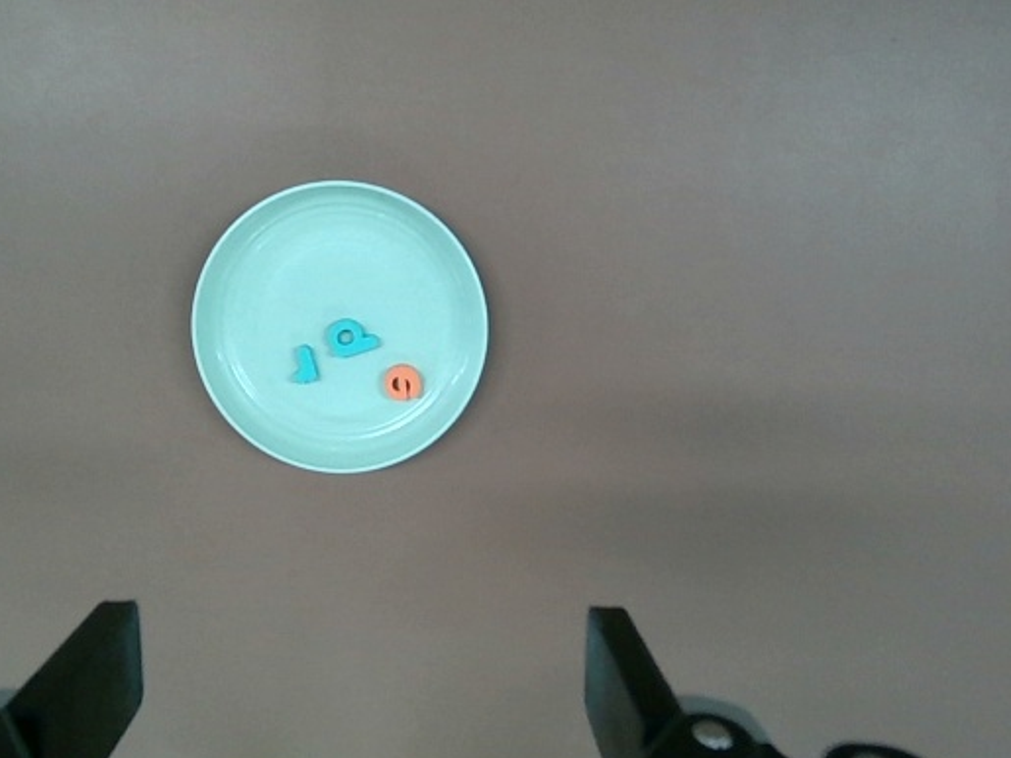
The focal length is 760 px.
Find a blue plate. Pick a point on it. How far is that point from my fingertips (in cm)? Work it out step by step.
Where the fingertips would meet: at (371, 623), depth ≈ 16.4 cm
Blue plate: at (340, 328), depth ≈ 52.4 cm
Ahead = object depth − fingertip depth = 52.4 − 16.4 = 36.0 cm
Right of the fingertips ≈ -4.5 cm
Down from the fingertips ≈ -7.2 cm
Total distance = √(ahead² + right² + down²) = √(36.0² + (-4.5)² + (-7.2)²) = 37.0 cm
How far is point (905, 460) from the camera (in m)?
0.551
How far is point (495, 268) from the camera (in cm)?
52.6
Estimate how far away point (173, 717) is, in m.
0.591
